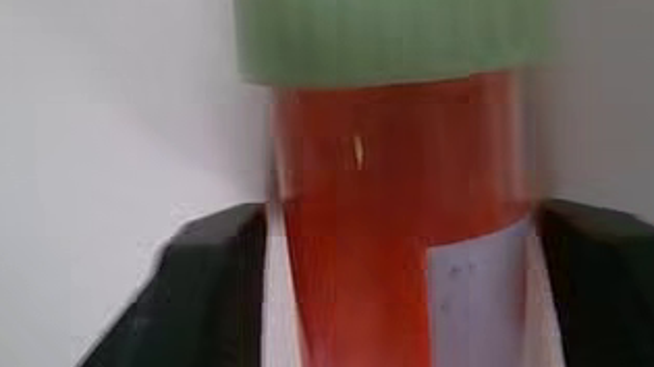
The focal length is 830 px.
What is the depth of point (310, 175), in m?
0.10
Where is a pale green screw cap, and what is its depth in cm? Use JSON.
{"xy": [430, 15], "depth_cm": 8.6}
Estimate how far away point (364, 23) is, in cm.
8.7
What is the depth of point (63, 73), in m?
0.11
